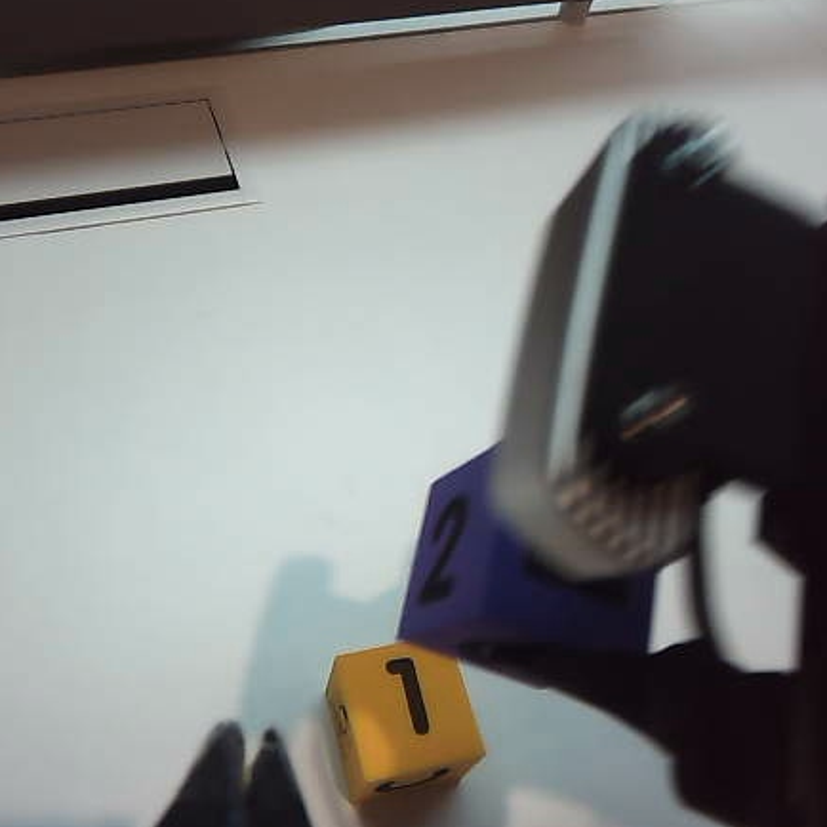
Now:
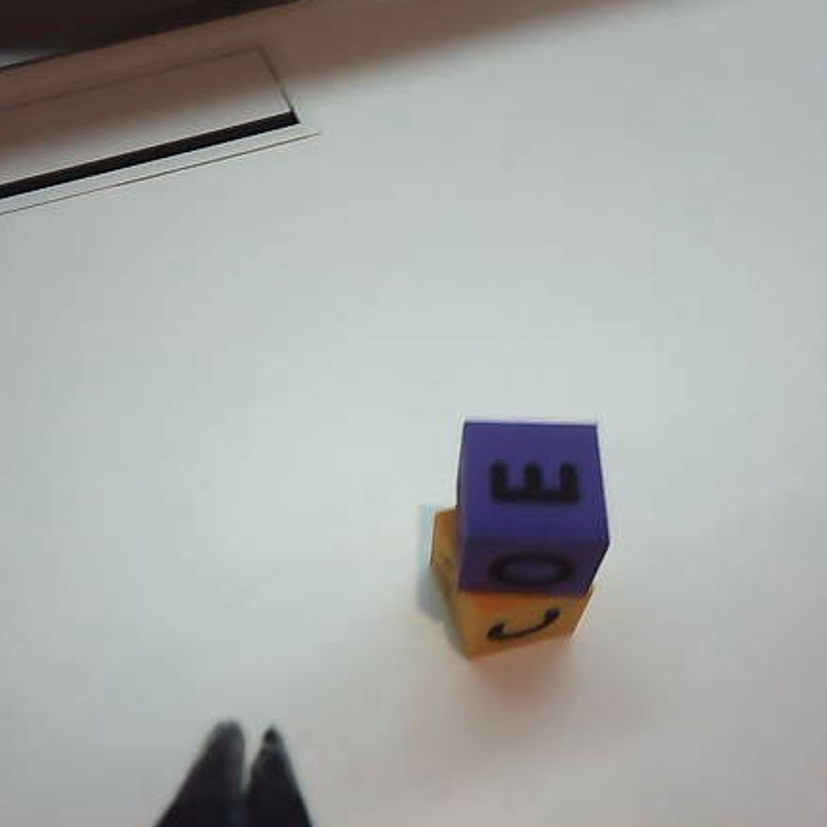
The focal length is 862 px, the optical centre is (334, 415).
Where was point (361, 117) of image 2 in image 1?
[300, 191]
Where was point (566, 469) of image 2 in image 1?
hidden
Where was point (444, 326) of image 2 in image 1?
[363, 429]
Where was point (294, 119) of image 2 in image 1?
[235, 183]
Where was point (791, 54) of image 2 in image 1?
hidden
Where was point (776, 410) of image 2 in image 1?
hidden
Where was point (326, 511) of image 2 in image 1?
[224, 623]
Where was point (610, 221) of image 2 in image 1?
hidden
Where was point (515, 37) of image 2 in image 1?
[461, 126]
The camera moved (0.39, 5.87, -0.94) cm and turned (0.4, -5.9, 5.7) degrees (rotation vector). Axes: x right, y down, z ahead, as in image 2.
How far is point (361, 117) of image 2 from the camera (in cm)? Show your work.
Match in image 1: (300, 191)
Lens distortion: small
With the camera's turn undone = (300, 191) rotated by (-0.4, 5.9, -5.7) degrees = (367, 197)
Disparity in y = 197 - 117 = 80 px
Pixels from centre = 197 - 415 = -218 px
Depth = (focal length × move down - pixels from centre × move ahead) / disparity = (862 × 5.87 - (-218) × (-0.94)) / 80 = (5059.94 - 204.92) / 80 = 4855.02 / 80 = 60.7 cm
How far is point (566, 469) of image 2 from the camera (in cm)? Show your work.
Match in image 1: hidden, so can't triangulate
Depth by eye ≈ 32.0 cm
